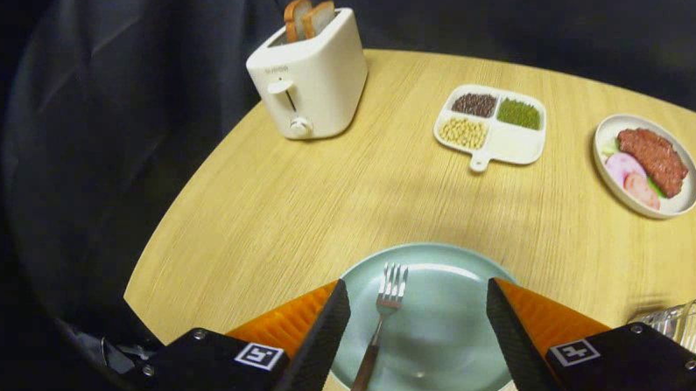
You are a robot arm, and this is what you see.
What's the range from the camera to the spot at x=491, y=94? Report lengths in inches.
17.4 inches
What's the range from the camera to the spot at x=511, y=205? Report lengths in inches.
12.3 inches
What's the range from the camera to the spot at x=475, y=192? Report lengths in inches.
13.4 inches
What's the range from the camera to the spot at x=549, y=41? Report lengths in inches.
17.0 inches
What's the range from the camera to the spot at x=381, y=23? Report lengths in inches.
26.6 inches
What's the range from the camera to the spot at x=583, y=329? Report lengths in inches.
2.7 inches
